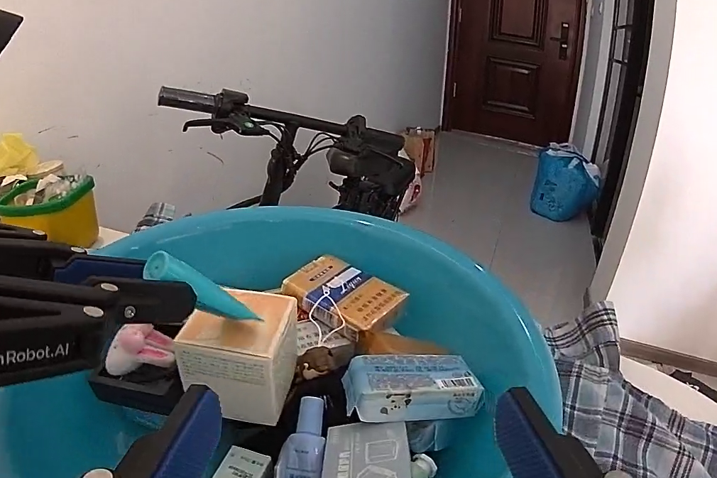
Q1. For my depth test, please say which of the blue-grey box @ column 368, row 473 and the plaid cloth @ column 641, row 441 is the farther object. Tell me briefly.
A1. It's the plaid cloth.

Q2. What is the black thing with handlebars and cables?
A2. A bike or scooter

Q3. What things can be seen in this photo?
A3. Teal basin, boxes, packets, bottle, teal tube, handlebars, door, blue bag, plaid cloth, yellow bucket, gripper

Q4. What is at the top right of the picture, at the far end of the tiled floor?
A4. It is a dark reddish-brown door with a handle.

